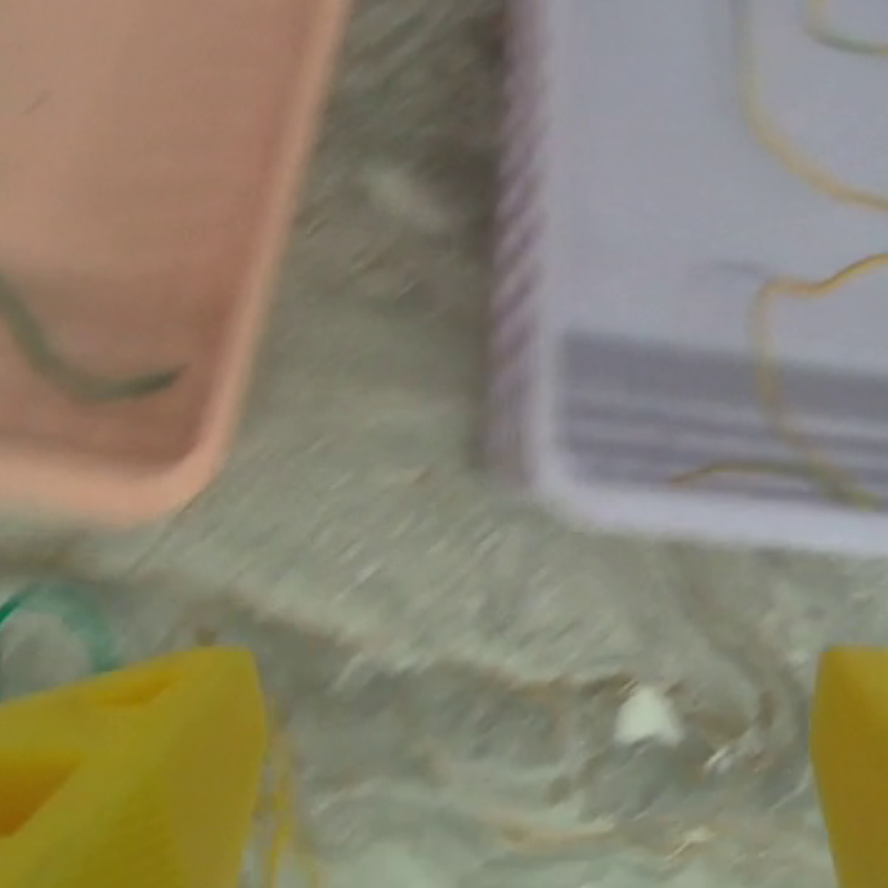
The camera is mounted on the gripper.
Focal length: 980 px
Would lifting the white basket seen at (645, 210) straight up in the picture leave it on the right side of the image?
Yes
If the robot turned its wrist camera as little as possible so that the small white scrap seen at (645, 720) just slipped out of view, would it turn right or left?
Left
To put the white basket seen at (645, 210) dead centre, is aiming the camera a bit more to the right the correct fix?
Yes
